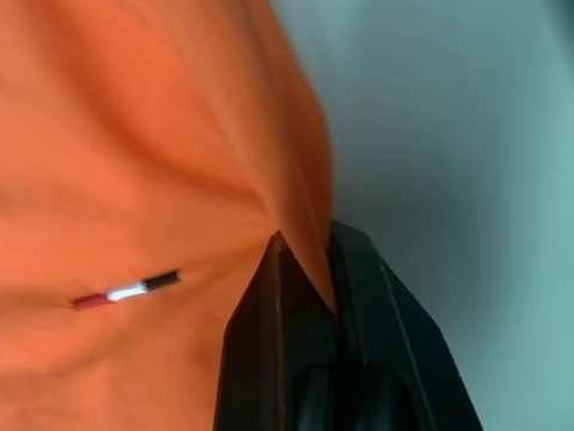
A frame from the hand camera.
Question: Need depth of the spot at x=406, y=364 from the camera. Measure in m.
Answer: The camera is 0.063 m from the spot at x=406, y=364.

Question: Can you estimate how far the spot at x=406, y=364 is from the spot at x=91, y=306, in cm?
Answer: Best guess: 8.5 cm.

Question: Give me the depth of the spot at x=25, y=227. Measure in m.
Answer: Looks like 0.117 m.

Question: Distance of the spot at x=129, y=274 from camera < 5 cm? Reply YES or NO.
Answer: NO

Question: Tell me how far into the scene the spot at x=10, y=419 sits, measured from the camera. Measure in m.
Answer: It's 0.132 m away.

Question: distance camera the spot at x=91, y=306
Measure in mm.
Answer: Roughly 117 mm.

